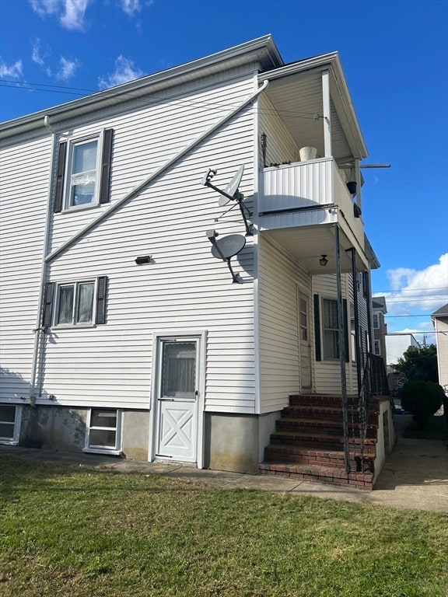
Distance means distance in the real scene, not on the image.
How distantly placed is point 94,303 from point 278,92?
545 cm

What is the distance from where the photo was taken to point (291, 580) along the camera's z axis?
136 inches

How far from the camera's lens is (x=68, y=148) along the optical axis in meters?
10.5

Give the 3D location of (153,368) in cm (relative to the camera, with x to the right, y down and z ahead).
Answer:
(-130, 130, 838)

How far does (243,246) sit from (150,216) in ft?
7.57

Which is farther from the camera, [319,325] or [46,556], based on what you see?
[319,325]

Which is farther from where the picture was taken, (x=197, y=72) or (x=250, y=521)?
(x=197, y=72)

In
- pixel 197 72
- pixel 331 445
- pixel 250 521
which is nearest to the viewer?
pixel 250 521

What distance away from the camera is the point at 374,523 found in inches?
186

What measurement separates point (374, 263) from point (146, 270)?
12.5m

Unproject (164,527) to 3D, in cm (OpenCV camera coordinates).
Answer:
(-59, 229, 455)

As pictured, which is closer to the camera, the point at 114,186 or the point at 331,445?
the point at 331,445

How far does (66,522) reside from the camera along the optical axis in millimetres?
4652

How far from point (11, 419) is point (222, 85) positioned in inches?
326

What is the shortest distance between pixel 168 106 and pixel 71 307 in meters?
4.65

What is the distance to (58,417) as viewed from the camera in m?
9.36

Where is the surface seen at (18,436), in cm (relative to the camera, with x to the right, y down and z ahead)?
(-440, 295, 974)

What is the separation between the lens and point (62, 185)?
34.1ft

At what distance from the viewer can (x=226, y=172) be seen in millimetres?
8422

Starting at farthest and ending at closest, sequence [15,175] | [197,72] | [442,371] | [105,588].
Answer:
1. [442,371]
2. [15,175]
3. [197,72]
4. [105,588]

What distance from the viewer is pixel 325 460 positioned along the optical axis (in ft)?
23.1

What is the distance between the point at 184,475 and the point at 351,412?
10.2ft

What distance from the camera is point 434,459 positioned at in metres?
8.99
